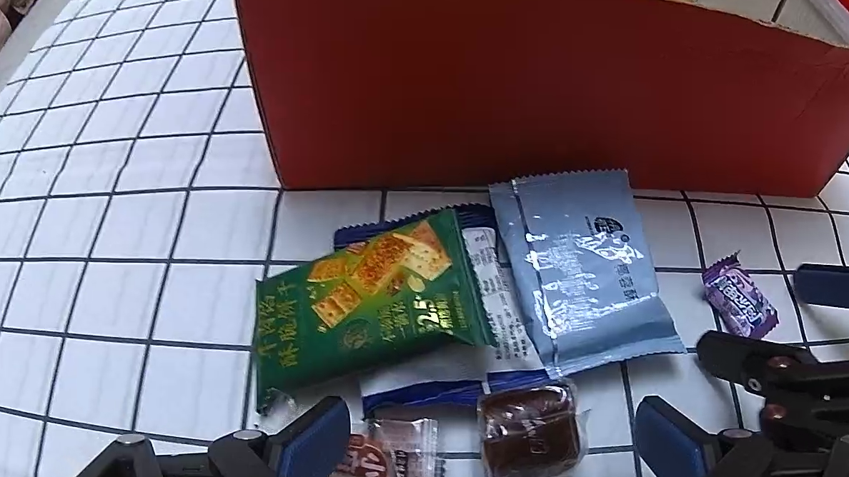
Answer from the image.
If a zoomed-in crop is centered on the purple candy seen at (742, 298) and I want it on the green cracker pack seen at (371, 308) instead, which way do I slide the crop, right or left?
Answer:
left
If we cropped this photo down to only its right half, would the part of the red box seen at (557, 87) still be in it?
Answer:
yes
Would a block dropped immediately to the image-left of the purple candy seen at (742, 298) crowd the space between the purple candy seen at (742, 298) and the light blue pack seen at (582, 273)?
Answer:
yes
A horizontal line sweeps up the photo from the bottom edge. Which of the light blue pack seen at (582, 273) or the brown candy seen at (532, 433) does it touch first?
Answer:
the brown candy
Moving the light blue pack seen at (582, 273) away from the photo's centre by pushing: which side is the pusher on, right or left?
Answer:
left
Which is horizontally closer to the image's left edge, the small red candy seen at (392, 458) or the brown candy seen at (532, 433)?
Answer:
the small red candy
